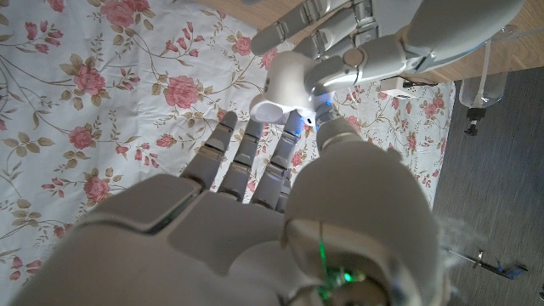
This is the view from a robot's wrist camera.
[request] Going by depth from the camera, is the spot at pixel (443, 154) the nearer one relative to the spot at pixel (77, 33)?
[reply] No.
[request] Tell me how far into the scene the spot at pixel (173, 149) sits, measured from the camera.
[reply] Approx. 52 cm.
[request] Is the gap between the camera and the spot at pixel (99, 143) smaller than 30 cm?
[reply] No.
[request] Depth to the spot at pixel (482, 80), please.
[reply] Approx. 43 cm.
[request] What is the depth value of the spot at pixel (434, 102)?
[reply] Approx. 88 cm.
